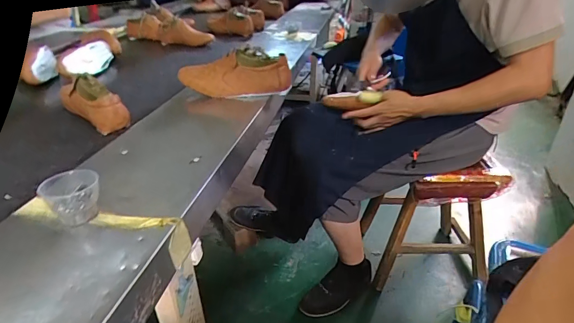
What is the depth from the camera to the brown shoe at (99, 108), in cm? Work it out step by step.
Edges: (68, 83), (125, 127)
Actual size across the view ≈ 16.3 cm
Size in the image = sqrt((125 - 68)^2 + (127 - 83)^2) = 72 px
Focal length ≈ 360 px
Distance = focal length * actual size / size in the image = 360 * 16.3 / 72 = 81.5 cm
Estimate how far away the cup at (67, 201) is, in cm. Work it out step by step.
Edges: (36, 193), (99, 193)
Actual size across the view ≈ 7.9 cm
Size in the image = 99 - 36 = 63 px
Distance = focal length * actual size / size in the image = 360 * 7.9 / 63 = 45.1 cm
